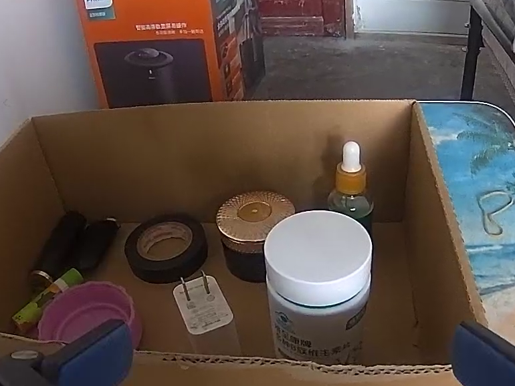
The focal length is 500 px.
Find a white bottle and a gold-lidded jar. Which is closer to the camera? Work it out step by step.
White bottle: at (318, 254), depth ≈ 23.3 cm
Gold-lidded jar: at (247, 218), depth ≈ 35.7 cm
Comparison: 23.3 < 35.7
Answer: white bottle
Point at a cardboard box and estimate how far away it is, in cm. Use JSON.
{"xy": [132, 166], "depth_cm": 39.3}
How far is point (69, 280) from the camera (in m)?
0.359
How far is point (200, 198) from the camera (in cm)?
40.7
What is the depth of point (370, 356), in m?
0.312
